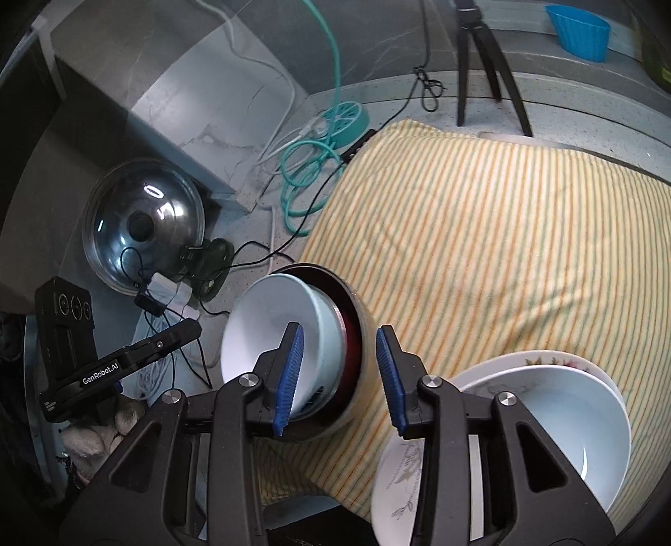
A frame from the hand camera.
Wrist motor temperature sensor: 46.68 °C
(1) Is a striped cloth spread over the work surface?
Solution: Yes, it is.
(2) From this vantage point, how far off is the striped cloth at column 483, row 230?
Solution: 20.6 cm, roughly.
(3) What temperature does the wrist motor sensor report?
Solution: The wrist motor sensor reports a temperature of 46.68 °C.
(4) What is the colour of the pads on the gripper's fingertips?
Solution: Blue.
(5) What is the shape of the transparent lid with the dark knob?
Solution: The lid is round.
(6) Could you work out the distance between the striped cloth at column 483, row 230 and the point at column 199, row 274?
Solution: Around 49.3 cm.
